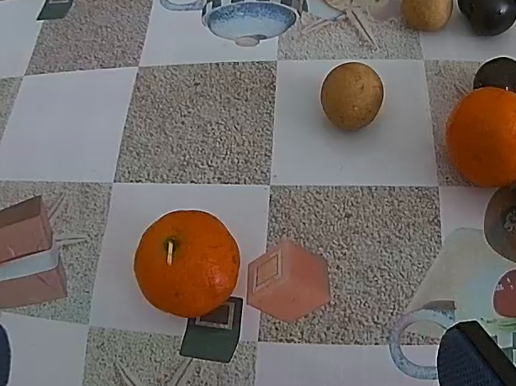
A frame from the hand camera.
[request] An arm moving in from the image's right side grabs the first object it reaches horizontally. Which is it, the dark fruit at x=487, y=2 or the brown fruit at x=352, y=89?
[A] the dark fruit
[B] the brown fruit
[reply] A
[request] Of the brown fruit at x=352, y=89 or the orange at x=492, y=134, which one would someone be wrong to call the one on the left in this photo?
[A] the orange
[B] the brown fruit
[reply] A
